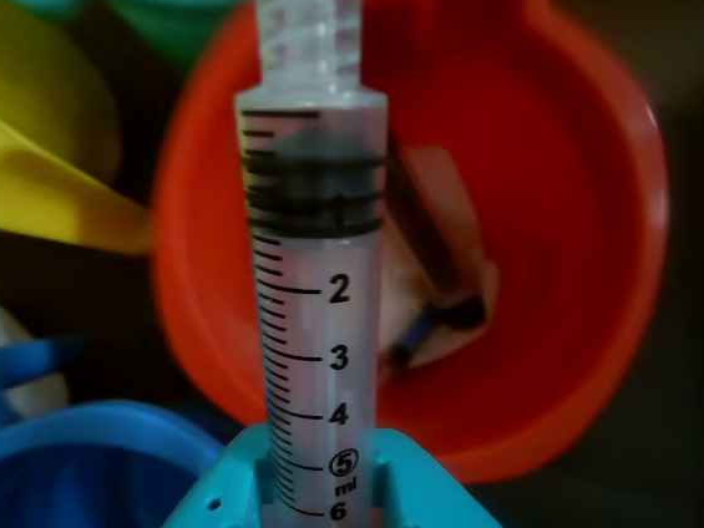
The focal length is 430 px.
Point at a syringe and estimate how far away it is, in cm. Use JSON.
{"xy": [310, 127], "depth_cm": 7.1}
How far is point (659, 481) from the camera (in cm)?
23.7
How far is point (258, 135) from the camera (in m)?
0.074
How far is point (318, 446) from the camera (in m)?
0.096
